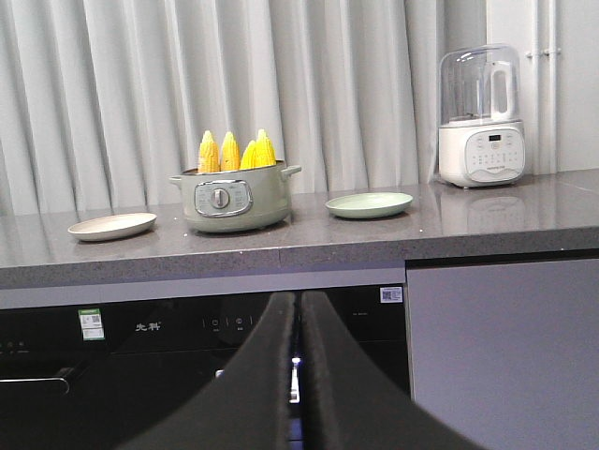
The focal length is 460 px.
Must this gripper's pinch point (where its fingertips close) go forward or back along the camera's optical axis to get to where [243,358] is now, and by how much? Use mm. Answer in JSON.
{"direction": "back", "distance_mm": 36}

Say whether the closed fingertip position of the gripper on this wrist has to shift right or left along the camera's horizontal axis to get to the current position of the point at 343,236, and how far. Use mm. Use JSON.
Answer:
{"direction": "right", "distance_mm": 84}

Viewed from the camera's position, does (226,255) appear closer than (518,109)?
Yes

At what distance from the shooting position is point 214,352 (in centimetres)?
93.9

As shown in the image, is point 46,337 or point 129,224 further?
point 129,224

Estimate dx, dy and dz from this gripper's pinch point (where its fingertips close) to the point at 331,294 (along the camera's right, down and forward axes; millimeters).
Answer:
(62, 129, 753)

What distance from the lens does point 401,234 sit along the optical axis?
85.2 cm

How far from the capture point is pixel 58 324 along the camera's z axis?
951 mm

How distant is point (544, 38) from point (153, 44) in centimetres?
114.1

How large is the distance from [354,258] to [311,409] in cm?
75.6

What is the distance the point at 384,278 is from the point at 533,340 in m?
0.29

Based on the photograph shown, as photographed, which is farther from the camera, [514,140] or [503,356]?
[514,140]

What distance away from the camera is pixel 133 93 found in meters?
1.48

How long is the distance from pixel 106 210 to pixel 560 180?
135.0 centimetres

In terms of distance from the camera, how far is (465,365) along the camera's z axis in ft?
2.86

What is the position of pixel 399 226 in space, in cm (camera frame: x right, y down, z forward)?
(19.7, 3.2, 91.4)

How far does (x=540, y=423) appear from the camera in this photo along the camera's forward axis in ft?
2.89

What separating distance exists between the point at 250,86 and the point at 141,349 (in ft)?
2.75

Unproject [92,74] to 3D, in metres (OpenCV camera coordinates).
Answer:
(-0.654, -0.430, 1.479)

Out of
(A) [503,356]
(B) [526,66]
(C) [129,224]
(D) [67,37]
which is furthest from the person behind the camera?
(D) [67,37]

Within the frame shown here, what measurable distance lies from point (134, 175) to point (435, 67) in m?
1.00

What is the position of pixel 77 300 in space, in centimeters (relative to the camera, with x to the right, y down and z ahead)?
(-44.1, 17.9, 93.1)

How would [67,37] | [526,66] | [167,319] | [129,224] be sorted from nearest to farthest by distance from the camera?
[167,319] → [129,224] → [526,66] → [67,37]

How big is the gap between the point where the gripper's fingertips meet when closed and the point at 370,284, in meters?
0.76

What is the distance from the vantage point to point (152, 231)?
3.706 ft

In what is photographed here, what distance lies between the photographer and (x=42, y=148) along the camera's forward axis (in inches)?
60.08

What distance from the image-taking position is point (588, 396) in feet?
2.83
